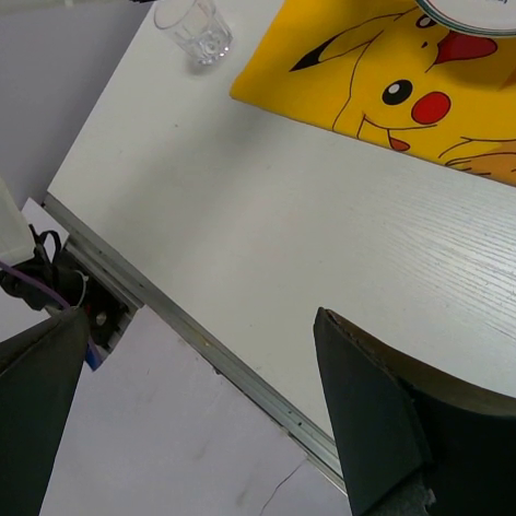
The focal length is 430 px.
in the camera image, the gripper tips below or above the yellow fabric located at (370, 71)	below
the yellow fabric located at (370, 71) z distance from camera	47cm
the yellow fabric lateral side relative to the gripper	right
